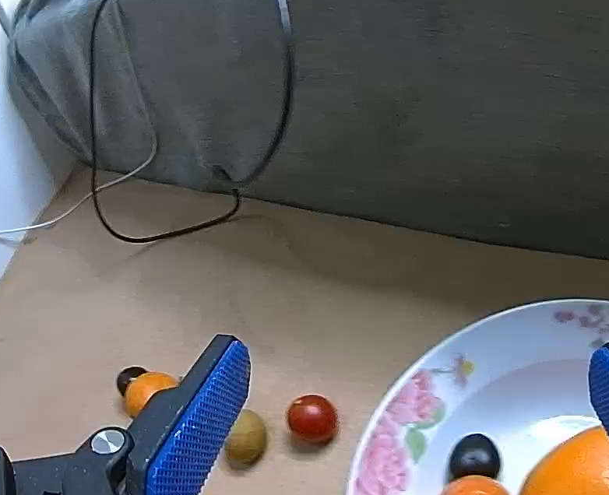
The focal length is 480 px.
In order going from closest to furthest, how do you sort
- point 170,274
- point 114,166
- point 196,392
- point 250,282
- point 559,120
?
1. point 196,392
2. point 559,120
3. point 250,282
4. point 170,274
5. point 114,166

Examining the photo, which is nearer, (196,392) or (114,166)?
(196,392)

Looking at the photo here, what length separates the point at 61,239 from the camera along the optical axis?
44.9 centimetres

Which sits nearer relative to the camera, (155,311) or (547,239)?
(547,239)

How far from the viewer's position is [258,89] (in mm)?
260

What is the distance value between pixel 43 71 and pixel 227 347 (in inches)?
15.78

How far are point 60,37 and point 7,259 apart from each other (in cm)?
25.7

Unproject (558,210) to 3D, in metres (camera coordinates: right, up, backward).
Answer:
(0.125, 0.018, -0.213)

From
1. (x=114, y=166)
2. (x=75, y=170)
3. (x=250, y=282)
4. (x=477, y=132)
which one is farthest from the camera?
(x=75, y=170)

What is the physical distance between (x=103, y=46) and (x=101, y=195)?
19.1cm

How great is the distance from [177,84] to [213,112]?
1.29 inches

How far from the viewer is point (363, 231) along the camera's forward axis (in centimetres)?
30.7

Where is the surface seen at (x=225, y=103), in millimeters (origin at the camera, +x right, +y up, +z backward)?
(-52, 88, -289)

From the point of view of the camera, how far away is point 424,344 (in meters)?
0.24

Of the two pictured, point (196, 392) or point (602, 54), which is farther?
point (602, 54)

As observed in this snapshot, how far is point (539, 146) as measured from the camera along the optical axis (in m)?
0.19

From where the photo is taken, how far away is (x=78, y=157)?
0.50 m

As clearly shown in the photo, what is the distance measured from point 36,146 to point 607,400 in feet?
1.79

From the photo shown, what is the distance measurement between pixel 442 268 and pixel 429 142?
0.08 metres

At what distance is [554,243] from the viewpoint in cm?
23.5

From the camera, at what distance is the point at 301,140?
278mm

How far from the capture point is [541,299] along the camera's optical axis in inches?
8.98

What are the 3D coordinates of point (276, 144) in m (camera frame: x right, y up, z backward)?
(-0.012, 0.039, -0.182)
